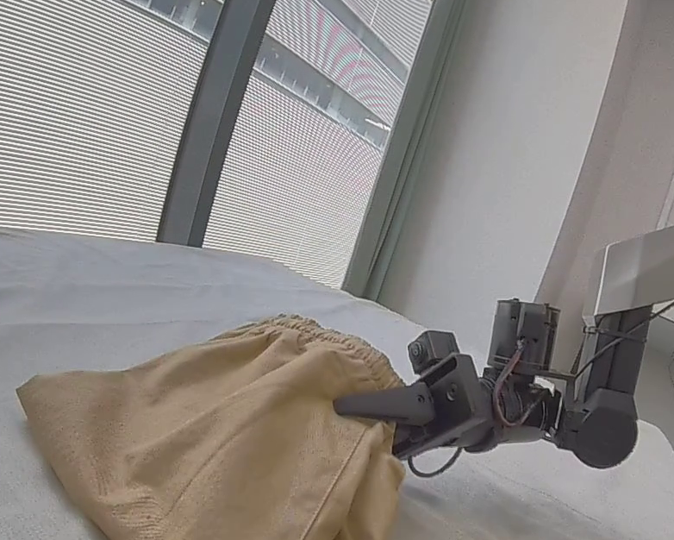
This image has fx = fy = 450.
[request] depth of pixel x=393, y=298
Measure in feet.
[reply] 7.4ft
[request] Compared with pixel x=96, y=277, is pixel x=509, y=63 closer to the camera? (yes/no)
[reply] no
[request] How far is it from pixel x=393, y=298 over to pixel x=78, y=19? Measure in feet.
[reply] 5.7ft
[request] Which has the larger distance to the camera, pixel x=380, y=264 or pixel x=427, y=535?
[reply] pixel x=380, y=264
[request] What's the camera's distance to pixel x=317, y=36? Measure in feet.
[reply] 5.6ft
